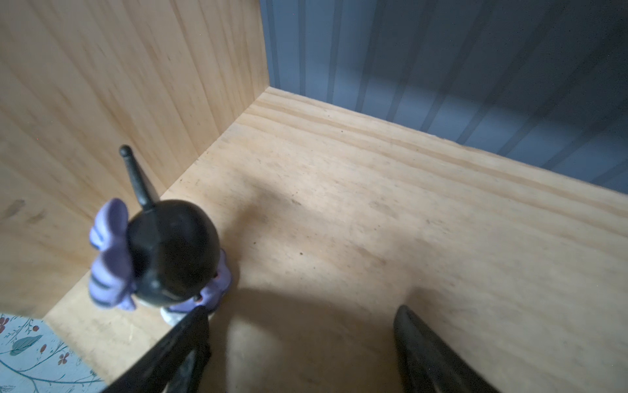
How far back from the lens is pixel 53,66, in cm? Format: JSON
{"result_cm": 7.7}
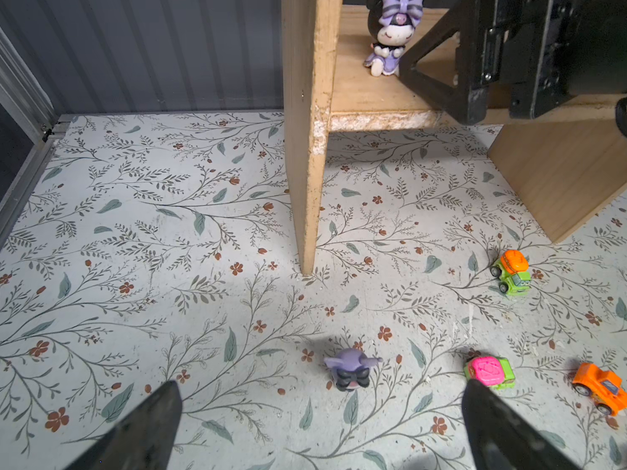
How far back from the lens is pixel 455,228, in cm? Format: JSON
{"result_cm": 42.5}
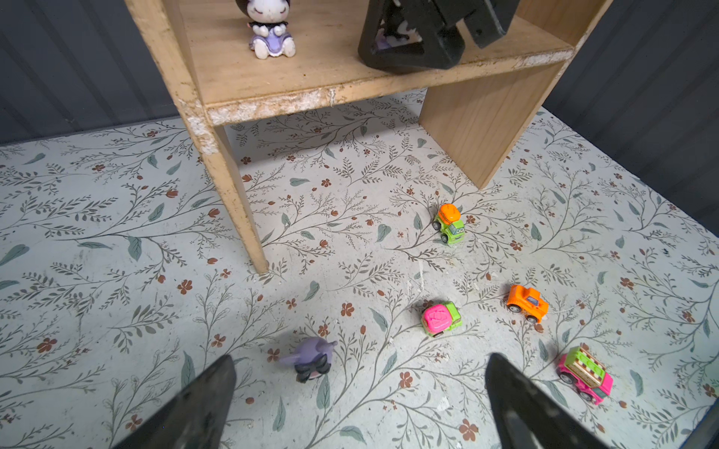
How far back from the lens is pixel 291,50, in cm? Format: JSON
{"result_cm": 19.2}
